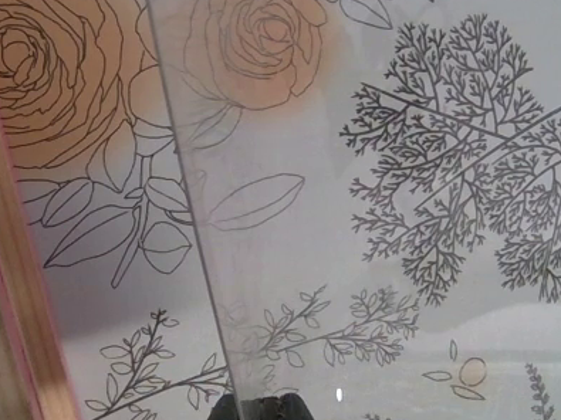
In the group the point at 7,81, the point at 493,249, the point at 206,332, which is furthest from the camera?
the point at 493,249

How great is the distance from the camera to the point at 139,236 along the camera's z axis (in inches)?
4.38

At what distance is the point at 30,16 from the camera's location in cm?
9.8

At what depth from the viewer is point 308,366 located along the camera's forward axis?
12.9cm

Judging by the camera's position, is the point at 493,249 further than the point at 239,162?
Yes

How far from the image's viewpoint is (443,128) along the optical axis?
0.424 ft

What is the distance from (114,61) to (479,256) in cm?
8.8

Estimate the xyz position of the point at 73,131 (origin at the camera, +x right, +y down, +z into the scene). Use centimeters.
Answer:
(-3.6, -1.4, 10.4)

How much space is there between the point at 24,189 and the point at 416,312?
84 mm

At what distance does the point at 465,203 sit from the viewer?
135 mm

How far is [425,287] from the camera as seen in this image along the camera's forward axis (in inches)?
5.32

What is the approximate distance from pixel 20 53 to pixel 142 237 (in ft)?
0.124

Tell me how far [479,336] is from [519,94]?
0.055m

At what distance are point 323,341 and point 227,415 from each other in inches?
1.95

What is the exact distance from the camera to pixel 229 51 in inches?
4.35

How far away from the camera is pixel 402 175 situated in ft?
0.420

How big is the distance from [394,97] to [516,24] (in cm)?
3.2

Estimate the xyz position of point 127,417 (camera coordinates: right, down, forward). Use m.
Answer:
(-0.030, 0.040, 0.117)

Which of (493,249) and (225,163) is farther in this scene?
(493,249)

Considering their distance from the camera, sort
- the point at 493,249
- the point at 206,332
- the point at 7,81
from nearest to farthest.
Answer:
the point at 7,81 < the point at 206,332 < the point at 493,249

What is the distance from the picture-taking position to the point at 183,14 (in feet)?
0.350

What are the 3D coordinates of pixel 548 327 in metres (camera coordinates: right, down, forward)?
(0.064, 0.028, 0.150)
